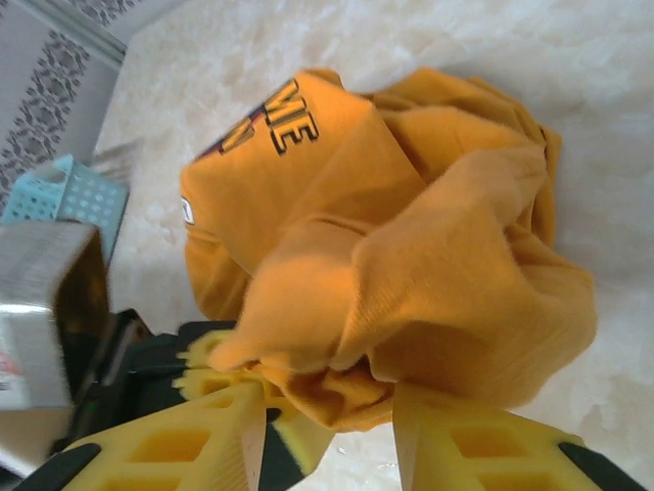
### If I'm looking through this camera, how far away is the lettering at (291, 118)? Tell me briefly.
That's 22.7 centimeters.

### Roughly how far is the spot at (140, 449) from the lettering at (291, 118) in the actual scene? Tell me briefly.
~19.5 centimeters

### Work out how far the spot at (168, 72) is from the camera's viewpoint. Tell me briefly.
61.4 centimeters or so.

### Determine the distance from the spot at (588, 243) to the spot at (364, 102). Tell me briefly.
I'd say 15.0 centimeters.

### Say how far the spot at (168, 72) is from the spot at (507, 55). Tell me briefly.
Somewhere around 51.4 centimeters.

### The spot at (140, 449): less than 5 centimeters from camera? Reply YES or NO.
NO

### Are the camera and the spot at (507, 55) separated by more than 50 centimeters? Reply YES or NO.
NO

